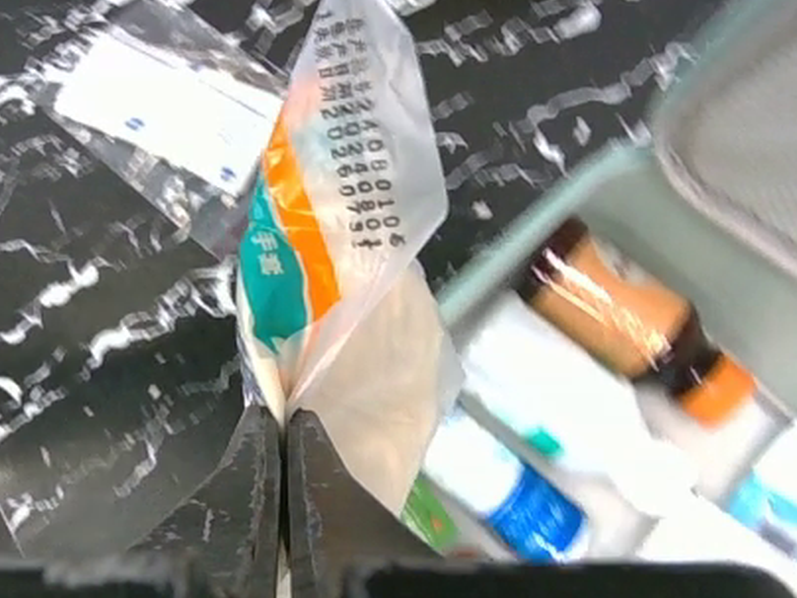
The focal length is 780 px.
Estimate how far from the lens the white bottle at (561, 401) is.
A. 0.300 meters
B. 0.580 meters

A

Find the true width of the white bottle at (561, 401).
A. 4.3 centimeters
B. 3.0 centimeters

A

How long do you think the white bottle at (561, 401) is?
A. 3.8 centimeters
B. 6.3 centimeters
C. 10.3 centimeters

C

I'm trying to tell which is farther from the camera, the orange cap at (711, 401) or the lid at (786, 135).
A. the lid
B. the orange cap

B

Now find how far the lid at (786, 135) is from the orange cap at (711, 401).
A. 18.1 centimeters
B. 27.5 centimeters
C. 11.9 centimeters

C

